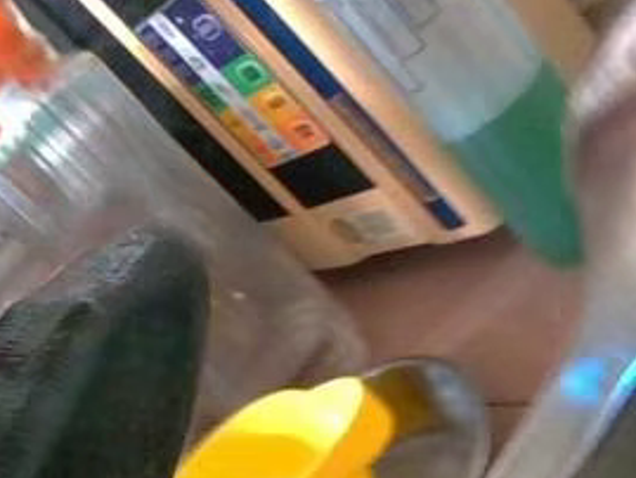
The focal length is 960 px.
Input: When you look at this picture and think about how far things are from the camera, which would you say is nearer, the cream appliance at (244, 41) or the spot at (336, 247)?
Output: The cream appliance at (244, 41).
